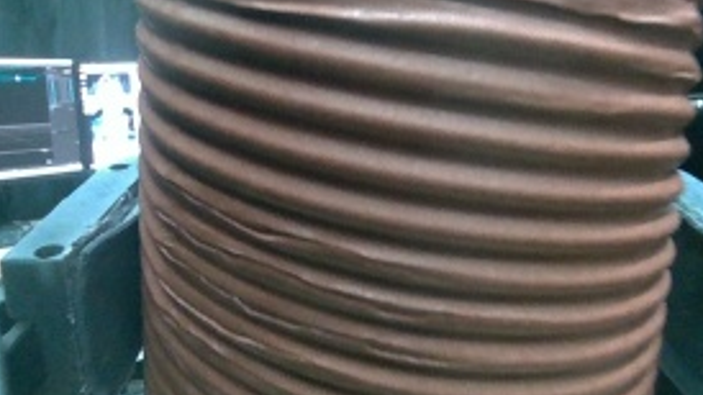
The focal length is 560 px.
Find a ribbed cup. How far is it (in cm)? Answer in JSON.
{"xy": [411, 229], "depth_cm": 5.1}
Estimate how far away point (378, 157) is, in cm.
5.1
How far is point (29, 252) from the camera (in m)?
0.067
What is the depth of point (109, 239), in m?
0.074
